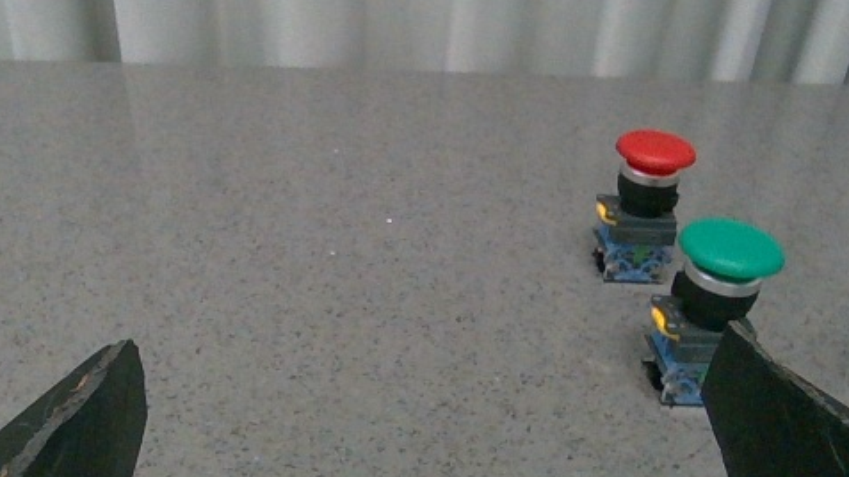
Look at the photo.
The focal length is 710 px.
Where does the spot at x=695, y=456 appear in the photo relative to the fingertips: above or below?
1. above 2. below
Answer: 2
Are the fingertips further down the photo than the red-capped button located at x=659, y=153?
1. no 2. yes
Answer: 2
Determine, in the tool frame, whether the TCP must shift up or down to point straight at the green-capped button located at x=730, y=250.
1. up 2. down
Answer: 2
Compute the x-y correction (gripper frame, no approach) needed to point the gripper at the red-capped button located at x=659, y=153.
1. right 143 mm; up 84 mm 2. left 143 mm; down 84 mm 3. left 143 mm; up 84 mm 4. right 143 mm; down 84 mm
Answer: 4
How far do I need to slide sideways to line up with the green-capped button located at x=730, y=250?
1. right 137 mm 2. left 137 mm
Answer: 1
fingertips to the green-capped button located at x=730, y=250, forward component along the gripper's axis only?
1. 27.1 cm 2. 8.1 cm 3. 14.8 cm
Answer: 3
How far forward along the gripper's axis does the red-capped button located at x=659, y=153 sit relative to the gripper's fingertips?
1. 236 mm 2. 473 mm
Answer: 1
